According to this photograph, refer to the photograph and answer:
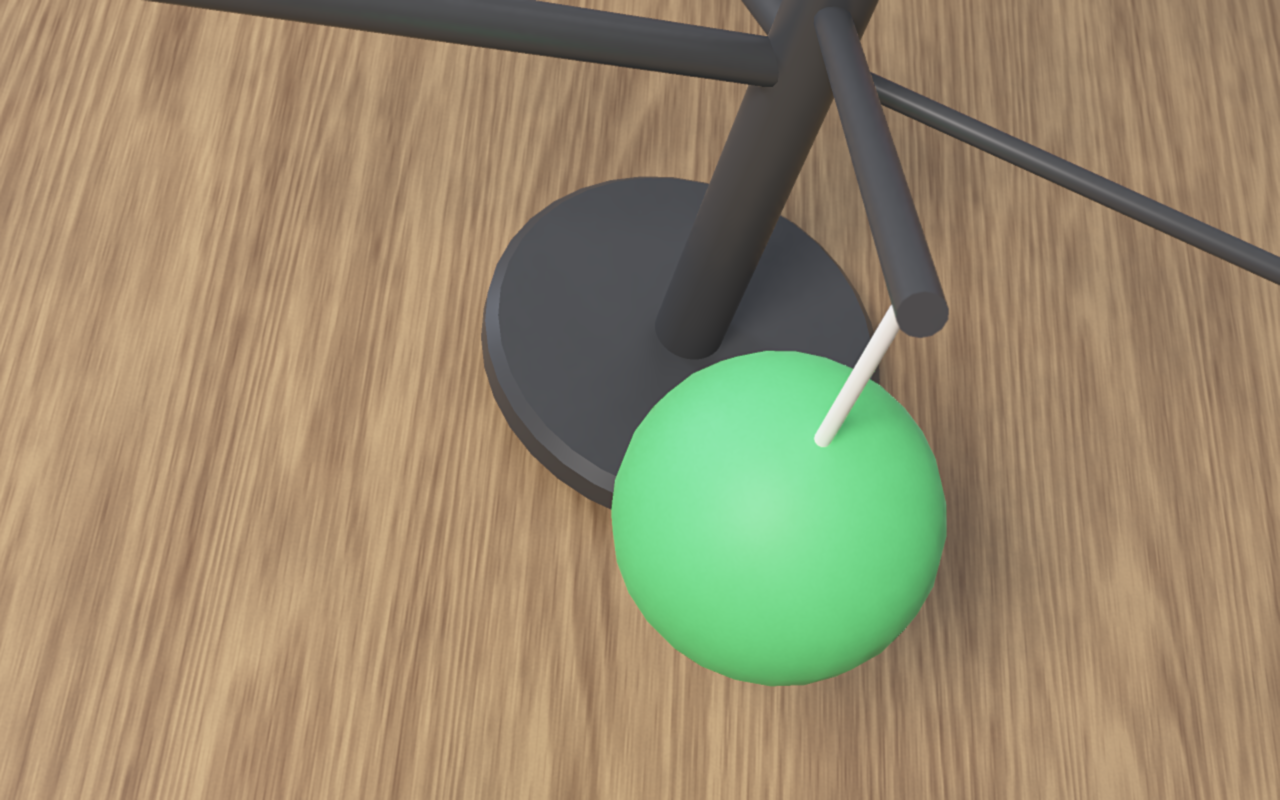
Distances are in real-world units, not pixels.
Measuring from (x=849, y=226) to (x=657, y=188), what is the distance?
0.064 metres

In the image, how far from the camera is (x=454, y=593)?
43.6cm

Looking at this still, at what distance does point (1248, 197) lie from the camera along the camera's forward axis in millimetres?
570

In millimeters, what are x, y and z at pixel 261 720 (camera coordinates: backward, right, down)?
(-409, -87, 74)

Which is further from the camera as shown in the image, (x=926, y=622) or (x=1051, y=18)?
(x=1051, y=18)

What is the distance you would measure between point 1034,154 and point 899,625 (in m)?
0.118

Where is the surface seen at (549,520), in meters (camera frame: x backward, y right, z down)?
(-0.453, -0.023, 0.031)

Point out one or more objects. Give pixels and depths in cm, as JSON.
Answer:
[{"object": "ball", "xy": [778, 520], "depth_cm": 30.3}]

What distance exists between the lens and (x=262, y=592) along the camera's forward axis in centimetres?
42.6

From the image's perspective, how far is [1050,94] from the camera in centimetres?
57.5

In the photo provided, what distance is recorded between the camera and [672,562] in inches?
12.27

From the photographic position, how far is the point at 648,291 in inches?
18.91

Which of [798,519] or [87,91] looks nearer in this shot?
[798,519]

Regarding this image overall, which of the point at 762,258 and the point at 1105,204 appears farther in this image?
the point at 762,258

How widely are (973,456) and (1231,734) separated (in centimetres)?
9.9

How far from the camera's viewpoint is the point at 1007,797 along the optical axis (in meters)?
0.440

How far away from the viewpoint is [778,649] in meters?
0.312

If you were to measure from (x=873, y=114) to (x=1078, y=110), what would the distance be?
0.280 metres
